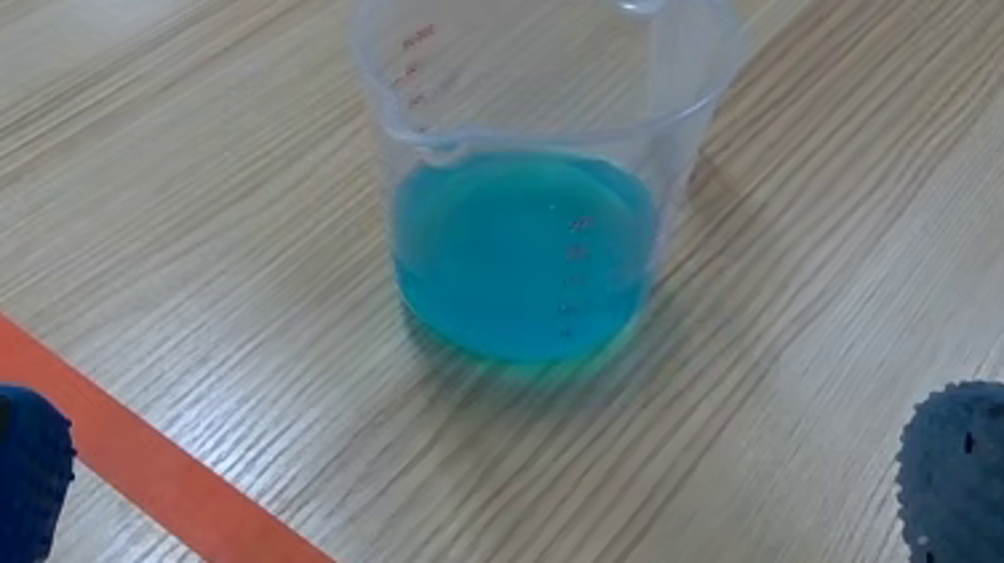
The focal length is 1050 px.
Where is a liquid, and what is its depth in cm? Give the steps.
Pixel: (522, 246)
Edges: (396, 257), (652, 257)
Apparent size = 652 - 396 = 256 px
Real size: about 6.7 cm
Distance from the camera = focal length * real size / apparent size = 1050 * 6.7 / 256 = 27.5 cm
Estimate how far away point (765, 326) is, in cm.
30.0
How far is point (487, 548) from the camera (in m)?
0.26
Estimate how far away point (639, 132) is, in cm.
22.9
